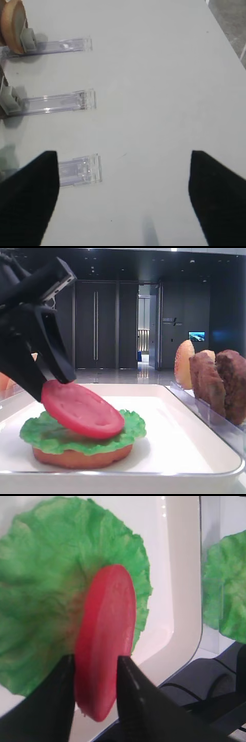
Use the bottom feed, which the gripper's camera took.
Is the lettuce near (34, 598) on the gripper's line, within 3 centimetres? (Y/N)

N

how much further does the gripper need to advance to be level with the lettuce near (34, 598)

1.8 centimetres

